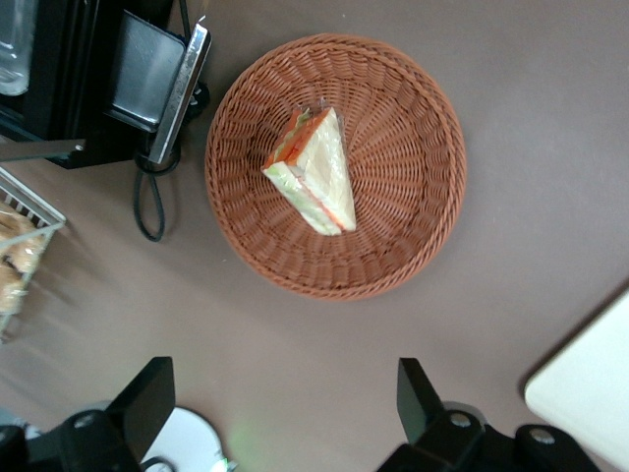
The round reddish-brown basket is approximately 29cm in width.
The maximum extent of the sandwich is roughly 14cm.
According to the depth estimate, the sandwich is 35cm from the camera.
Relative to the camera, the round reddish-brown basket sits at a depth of 43cm.
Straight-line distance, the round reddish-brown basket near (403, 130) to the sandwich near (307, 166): 14cm.
